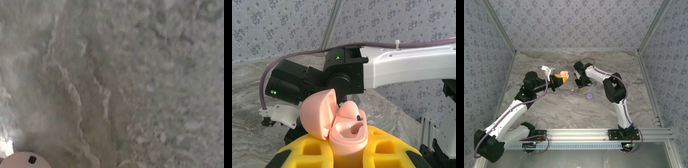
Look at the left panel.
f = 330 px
How much distance separates the camera from the marble table at (164,16)?
[A] 4.5 cm
[B] 8.1 cm
[C] 14.6 cm
B
What's the as-the-crow-flies distance from pixel (3,94) to the marble table at (164,16)?
[A] 4.6 cm
[B] 9.7 cm
[C] 20.4 cm
A
In this picture, how far from the camera is pixel (84,23)?
[A] 20.4 cm
[B] 12.9 cm
[C] 8.1 cm
C
Report the depth value at pixel (82,81).
[A] 8.6 cm
[B] 4.4 cm
[C] 1.1 cm
[D] 2.2 cm
A
How far do you reckon pixel (84,23) is from pixel (29,45) (centimeters)?
1.5 cm
